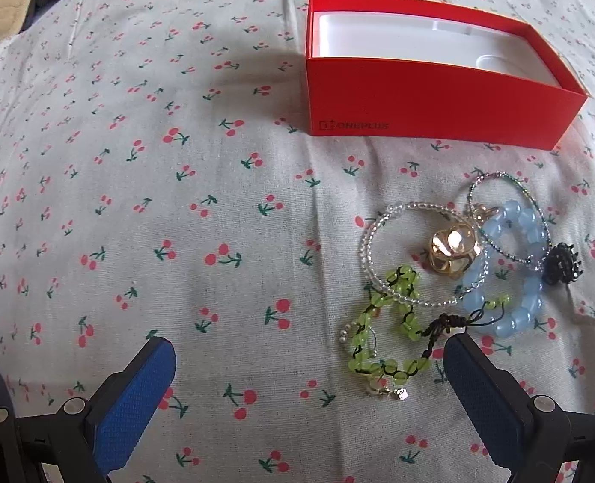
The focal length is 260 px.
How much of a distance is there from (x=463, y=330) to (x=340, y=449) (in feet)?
0.256

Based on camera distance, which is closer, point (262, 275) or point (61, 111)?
point (262, 275)

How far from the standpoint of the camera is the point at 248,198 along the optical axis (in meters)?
0.164

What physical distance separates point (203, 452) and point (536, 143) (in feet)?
0.884

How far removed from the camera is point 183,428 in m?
0.121

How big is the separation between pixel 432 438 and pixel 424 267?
0.273ft

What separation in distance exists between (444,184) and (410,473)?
15.1 centimetres

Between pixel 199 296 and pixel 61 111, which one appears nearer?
pixel 199 296

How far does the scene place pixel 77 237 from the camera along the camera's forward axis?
165 millimetres

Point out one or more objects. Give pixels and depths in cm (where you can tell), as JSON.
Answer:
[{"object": "green bead bracelet", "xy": [379, 338]}, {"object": "thin multicolor bracelet", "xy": [503, 193]}, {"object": "black clip", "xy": [561, 263], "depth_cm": 13.0}, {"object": "blue bead bracelet", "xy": [516, 291]}, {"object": "clear bead bracelet", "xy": [400, 262]}, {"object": "open red box", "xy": [434, 95], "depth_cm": 14.8}]

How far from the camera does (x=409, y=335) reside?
0.133 meters

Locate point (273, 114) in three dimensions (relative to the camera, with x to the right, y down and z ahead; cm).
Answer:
(-1.6, -8.0, 18.9)

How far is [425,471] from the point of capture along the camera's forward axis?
0.330ft

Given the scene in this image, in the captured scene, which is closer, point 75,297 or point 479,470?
point 479,470

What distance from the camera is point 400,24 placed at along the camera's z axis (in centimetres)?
17.8

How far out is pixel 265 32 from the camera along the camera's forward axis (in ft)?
0.745

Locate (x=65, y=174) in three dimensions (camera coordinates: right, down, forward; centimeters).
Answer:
(-17.5, -5.0, 18.7)

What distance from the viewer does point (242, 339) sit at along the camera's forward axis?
13.8 centimetres
